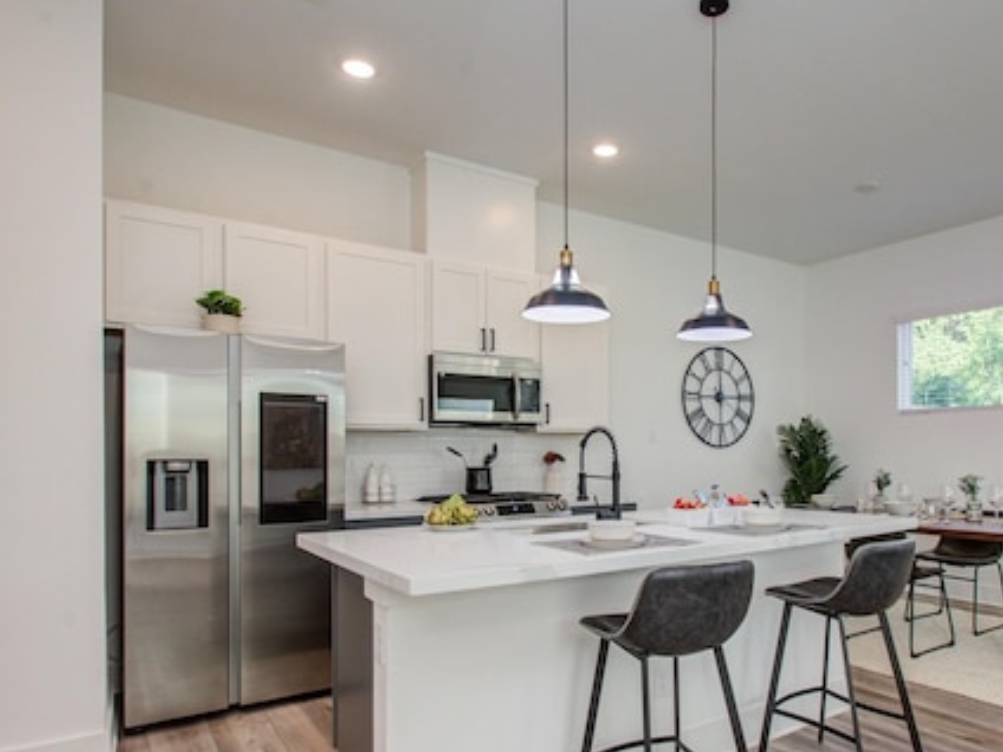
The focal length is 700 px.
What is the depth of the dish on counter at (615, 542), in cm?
226.2
